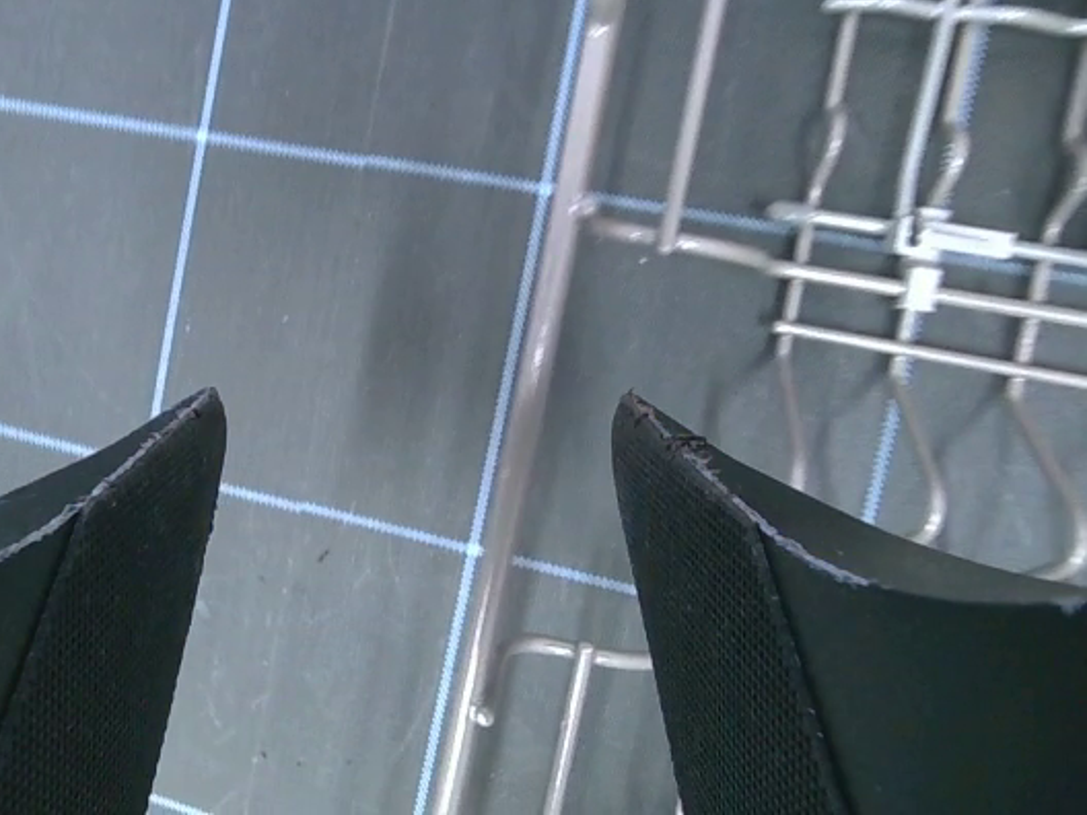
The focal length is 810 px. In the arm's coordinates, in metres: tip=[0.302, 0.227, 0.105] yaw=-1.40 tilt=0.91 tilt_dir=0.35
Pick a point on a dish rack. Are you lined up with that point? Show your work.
Dish rack: pixel (919, 237)
Where the gripper would land, going straight down: (489, 388)
Gap right in the picture ≈ 0.112 m
Gap up in the picture ≈ 0.041 m
Picture right, in the arm's axes = (cos(yaw), sin(yaw)) = (cos(-1.40), sin(-1.40)) = (0.170, -0.985)
Picture up, in the arm's axes = (-sin(yaw), cos(yaw)) = (0.985, 0.170)
Move = gap right × picture right + gap up × picture up = 0.112 × (0.170, -0.985) + 0.041 × (0.985, 0.170) = (0.059, -0.103) m
Target = tip + move = (0.302, 0.227) + (0.059, -0.103) = (0.361, 0.124) m
Length of the move = √(0.059² + (-0.103)²) = 0.119 m
Lined up (within 0.02 m)? 0.119 ≥ 0.02, so no
